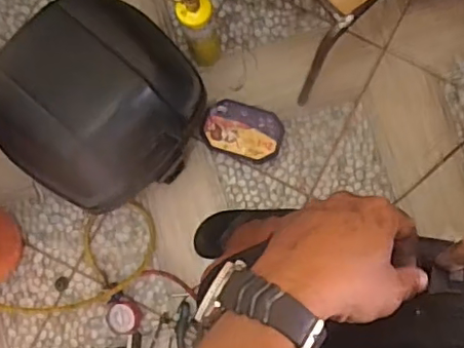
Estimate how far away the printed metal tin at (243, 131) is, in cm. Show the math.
Edge pixels: (204, 118), (281, 144)
True span ≈ 18.9 cm
Span in the image = √((281 - 204)² + (144 - 118)²) = 81 px
Focal length ≈ 600 px
Distance = focal length · true span / span in the image = 600 · 18.9 / 81 = 140.0 cm
